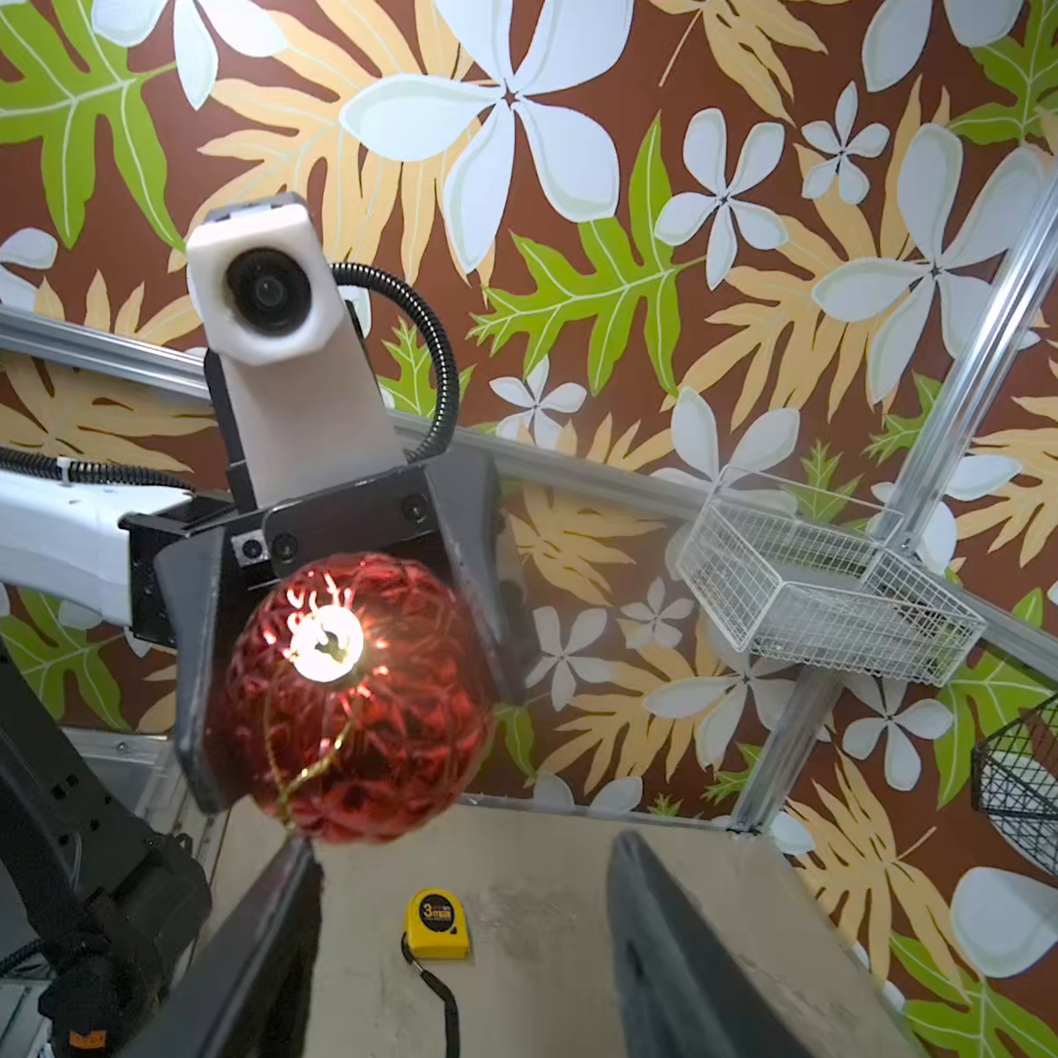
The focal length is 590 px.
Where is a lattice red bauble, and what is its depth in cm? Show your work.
Location: (355, 677)
Opposite edges: (235, 745), (482, 651)
Size in the image = sqrt((482 - 235)**2 + (745 - 651)**2) = 264 px
Real size ~ 5.0 cm
Depth = focal length * real size / size in the image = 590 * 5.0 / 264 = 11.2 cm
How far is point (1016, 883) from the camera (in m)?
0.58
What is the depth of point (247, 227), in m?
0.14
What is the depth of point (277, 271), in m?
0.15
